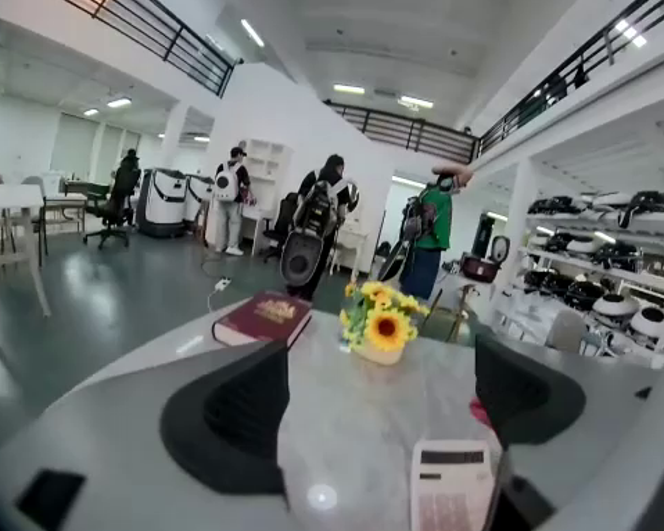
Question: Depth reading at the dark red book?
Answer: Roughly 0.488 m.

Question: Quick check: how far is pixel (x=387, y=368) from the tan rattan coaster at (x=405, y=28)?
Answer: Tan rattan coaster not found.

